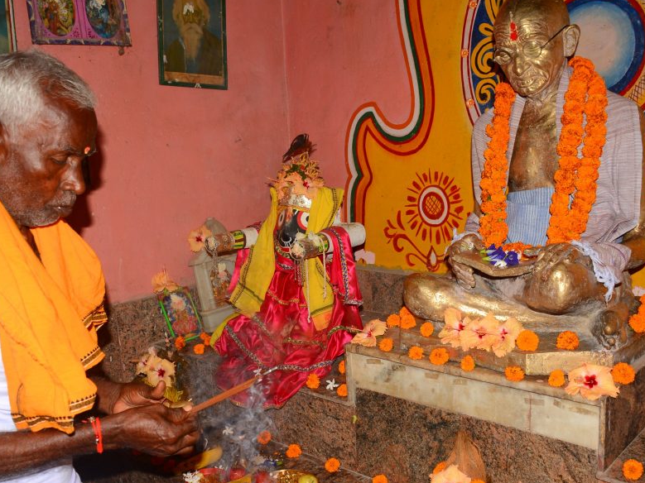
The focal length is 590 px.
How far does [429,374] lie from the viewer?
322 centimetres

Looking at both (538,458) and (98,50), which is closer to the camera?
(538,458)

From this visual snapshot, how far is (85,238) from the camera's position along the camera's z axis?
14.1ft

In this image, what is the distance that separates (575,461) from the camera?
278cm

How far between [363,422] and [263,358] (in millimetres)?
949

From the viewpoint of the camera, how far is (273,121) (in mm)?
5720

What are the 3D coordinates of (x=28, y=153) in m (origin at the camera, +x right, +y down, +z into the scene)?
(-0.84, -0.25, 1.63)

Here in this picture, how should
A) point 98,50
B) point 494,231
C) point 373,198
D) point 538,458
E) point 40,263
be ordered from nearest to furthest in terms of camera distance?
point 40,263 < point 538,458 < point 494,231 < point 98,50 < point 373,198

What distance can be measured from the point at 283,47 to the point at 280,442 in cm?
373

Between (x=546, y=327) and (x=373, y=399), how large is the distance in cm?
105

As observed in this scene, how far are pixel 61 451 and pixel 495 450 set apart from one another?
222 centimetres

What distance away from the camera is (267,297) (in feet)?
14.7

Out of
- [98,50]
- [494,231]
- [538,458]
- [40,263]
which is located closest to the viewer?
[40,263]

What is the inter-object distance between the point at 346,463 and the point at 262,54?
3753 mm

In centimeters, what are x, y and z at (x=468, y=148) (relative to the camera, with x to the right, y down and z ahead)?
(113, -72, 462)

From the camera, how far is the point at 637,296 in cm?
394

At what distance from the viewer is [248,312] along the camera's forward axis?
4498 mm

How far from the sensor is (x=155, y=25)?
183 inches

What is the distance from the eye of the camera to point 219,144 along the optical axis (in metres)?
5.24

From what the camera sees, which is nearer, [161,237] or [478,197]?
[478,197]

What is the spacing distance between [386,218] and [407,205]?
0.81 ft

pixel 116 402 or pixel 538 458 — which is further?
pixel 538 458

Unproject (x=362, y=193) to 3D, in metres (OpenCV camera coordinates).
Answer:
(0.36, -0.44, 5.34)
